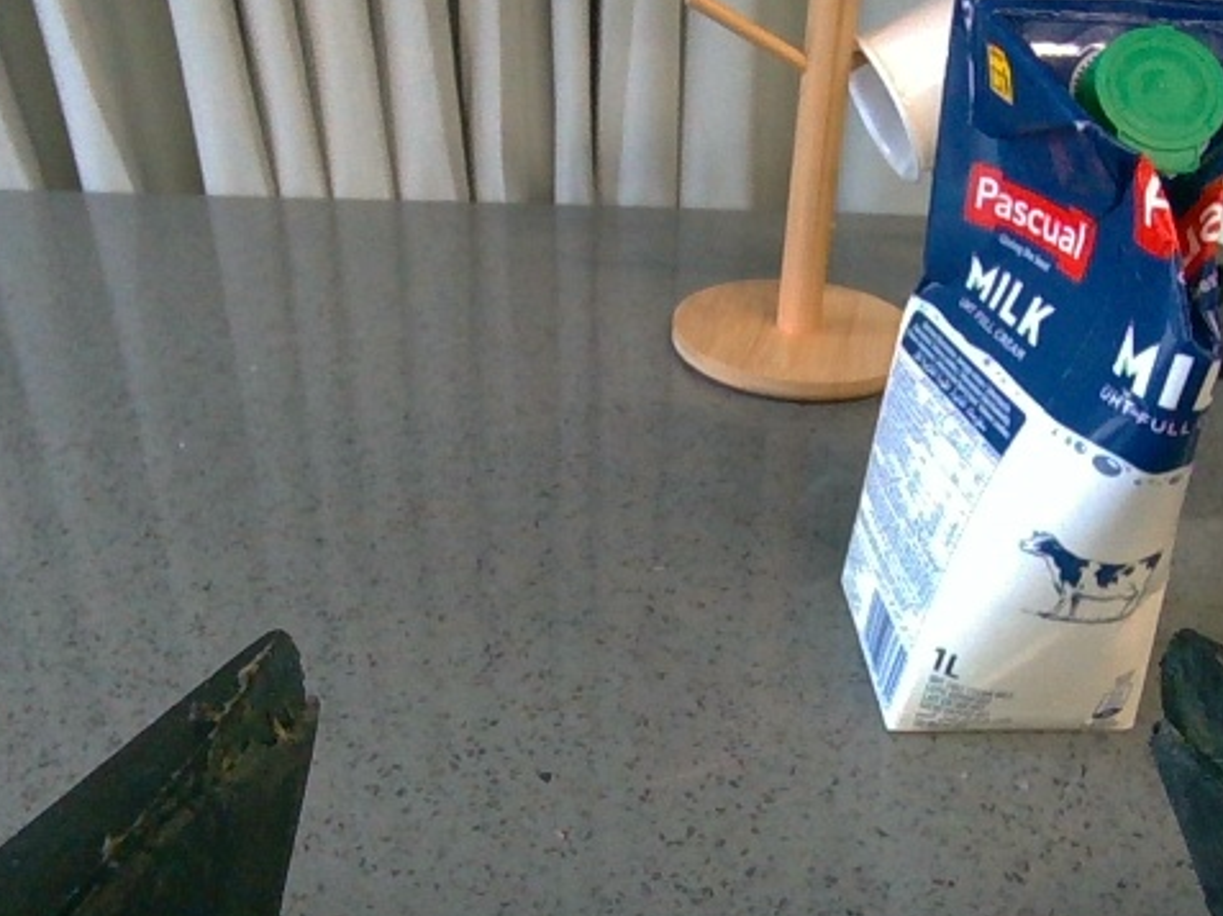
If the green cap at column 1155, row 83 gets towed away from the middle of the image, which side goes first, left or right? right
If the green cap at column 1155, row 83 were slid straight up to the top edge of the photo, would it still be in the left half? no
